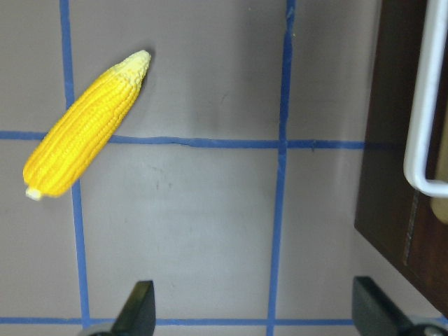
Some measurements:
### From the fingertips, how far forward (along the gripper axis) is the white handle (inches)? Digits only.
3.5

### From the tips of the fingers, how far is it to the corn (inches)? Digits only.
9.7

### How far above or below the gripper's pointing line is the white handle in the wrist camera image (inches)? Digits only. Positive means up.
5.9

### From the wrist camera, does the white handle show up left or right of the gripper?
right

